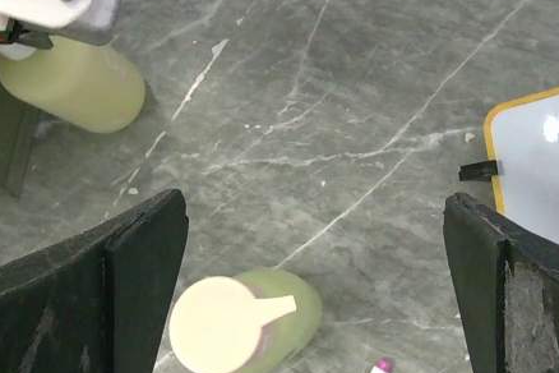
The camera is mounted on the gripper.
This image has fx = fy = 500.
Q: Is the pale yellow bottle at pixel (84, 84) sitting left or right of the fingertips?
A: Left, no doubt.
Q: How far ahead of the fingertips is the pale yellow bottle at pixel (84, 84), measured along the gripper's pointing direction?
A: I'd say 20.1 centimeters.
